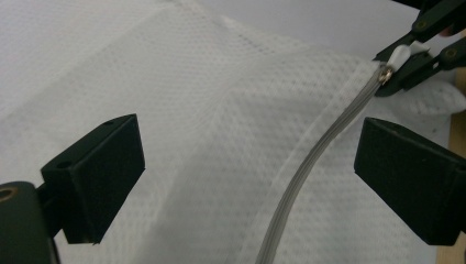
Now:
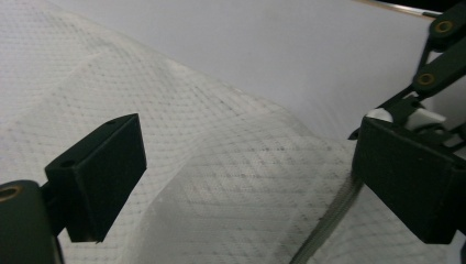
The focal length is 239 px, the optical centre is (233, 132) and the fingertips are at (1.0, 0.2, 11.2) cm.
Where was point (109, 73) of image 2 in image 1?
[170, 25]
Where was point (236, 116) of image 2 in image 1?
[272, 55]
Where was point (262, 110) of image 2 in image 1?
[293, 48]
